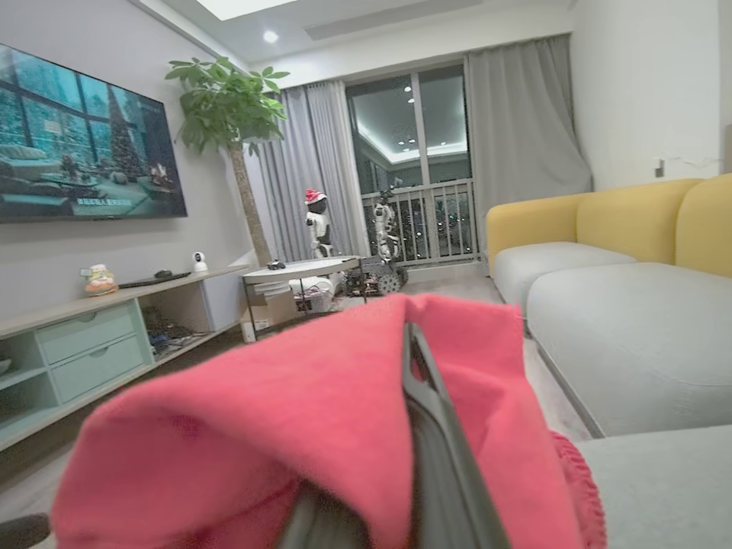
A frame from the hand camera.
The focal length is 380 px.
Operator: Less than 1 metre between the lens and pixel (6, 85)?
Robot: No
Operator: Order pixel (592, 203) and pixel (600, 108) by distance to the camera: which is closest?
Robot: Pixel (592, 203)
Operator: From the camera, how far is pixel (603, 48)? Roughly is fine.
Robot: 2.6 metres
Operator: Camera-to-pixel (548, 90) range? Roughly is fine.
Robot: 3.2 metres
